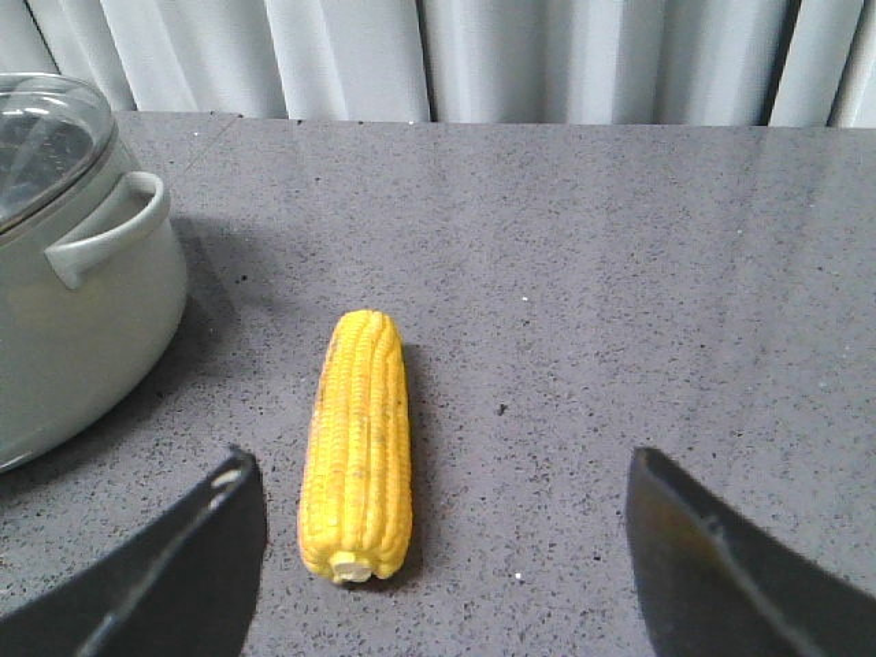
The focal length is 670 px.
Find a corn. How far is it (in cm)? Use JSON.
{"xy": [353, 509], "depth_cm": 28.4}
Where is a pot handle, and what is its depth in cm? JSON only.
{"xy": [138, 192], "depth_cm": 36.6}
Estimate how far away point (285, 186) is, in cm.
58.3
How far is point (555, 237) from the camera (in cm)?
49.4
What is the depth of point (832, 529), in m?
0.308
